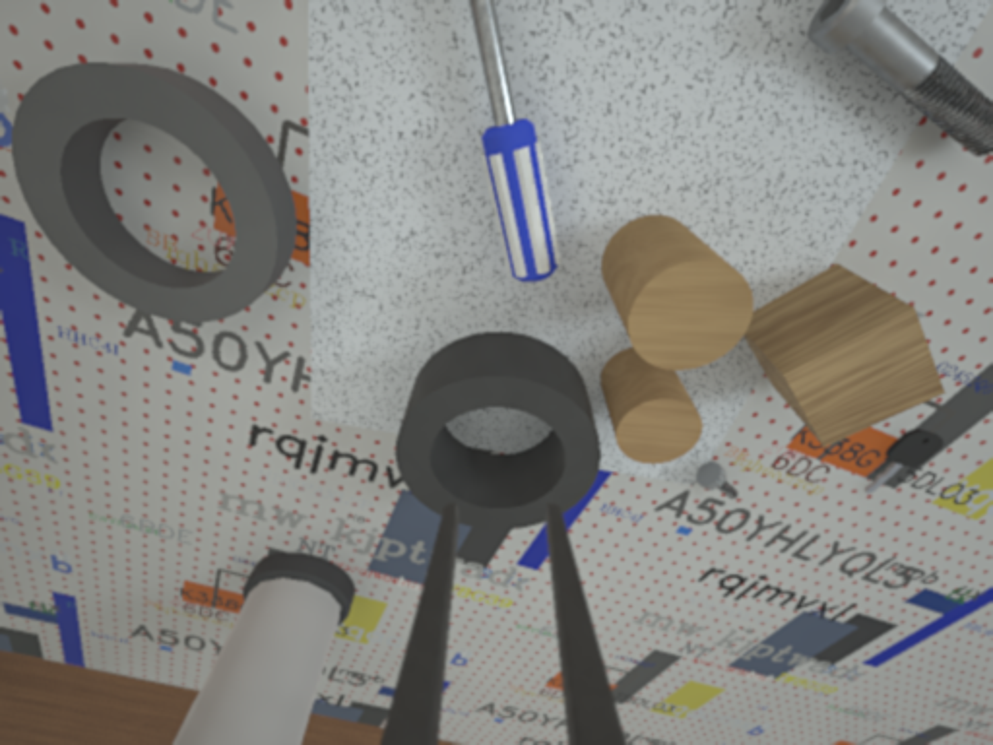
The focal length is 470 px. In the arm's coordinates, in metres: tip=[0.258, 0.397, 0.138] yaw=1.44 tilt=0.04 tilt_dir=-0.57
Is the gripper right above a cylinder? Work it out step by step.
Cylinder: pixel (675, 293)
Where the gripper would land: (507, 257)
Gap right in the picture ~ 0.066 m
Gap up in the picture ~ 0.004 m
Picture right, in the arm's axes = (cos(yaw), sin(yaw)) = (cos(1.44), sin(1.44)) = (0.130, 0.991)
Picture up, in the arm's axes = (-sin(yaw), cos(yaw)) = (-0.991, 0.130)
Move = gap right * picture right + gap up * picture up = 0.066 * (0.130, 0.991) + 0.004 * (-0.991, 0.130) = (0.005, 0.066) m
Goal = tip + move = (0.258, 0.397) + (0.005, 0.066) = (0.263, 0.463) m
Distance to move = sqrt(0.005**2 + 0.066**2) = 0.066 m
Lined up (within 0.02 m)? 0.066 >= 0.02, so no
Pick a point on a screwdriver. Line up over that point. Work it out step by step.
Screwdriver: pixel (514, 163)
Where the gripper would land: (507, 257)
Gap right in the picture ~ 0.003 m
Gap up in the picture ~ 0.044 m
Picture right, in the arm's axes = (cos(yaw), sin(yaw)) = (cos(1.44), sin(1.44)) = (0.130, 0.991)
Picture up, in the arm's axes = (-sin(yaw), cos(yaw)) = (-0.991, 0.130)
Move = gap right * picture right + gap up * picture up = 0.003 * (0.130, 0.991) + 0.044 * (-0.991, 0.130) = (-0.043, 0.009) m
Goal = tip + move = (0.258, 0.397) + (-0.043, 0.009) = (0.215, 0.406) m
Distance to move = sqrt((-0.043)**2 + 0.009**2) = 0.044 m
Lined up before moving (within 0.02 m)? 0.044 >= 0.02, so no
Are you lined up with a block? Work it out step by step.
Block: pixel (844, 354)
Where the gripper would land: (507, 257)
Gap right in the picture ~ 0.152 m
Gap up in the picture ~ -0.031 m
Picture right, in the arm's axes = (cos(yaw), sin(yaw)) = (cos(1.44), sin(1.44)) = (0.130, 0.991)
Picture up, in the arm's axes = (-sin(yaw), cos(yaw)) = (-0.991, 0.130)
Move = gap right * picture right + gap up * picture up = 0.152 * (0.130, 0.991) + (-0.031) * (-0.991, 0.130) = (0.050, 0.147) m
Goal = tip + move = (0.258, 0.397) + (0.050, 0.147) = (0.308, 0.544) m
Distance to move = sqrt(0.050**2 + 0.147**2) = 0.155 m
Lined up (within 0.02 m)? 0.155 >= 0.02, so no
